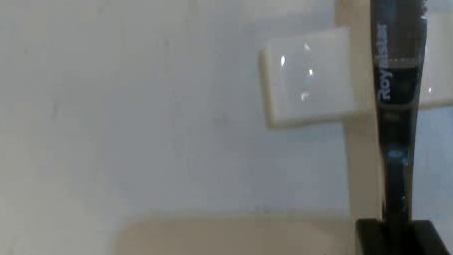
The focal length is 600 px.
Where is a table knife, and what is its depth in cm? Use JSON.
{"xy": [397, 31], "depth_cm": 15.7}
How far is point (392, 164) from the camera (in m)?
0.17
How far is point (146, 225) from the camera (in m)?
0.24
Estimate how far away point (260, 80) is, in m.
0.24
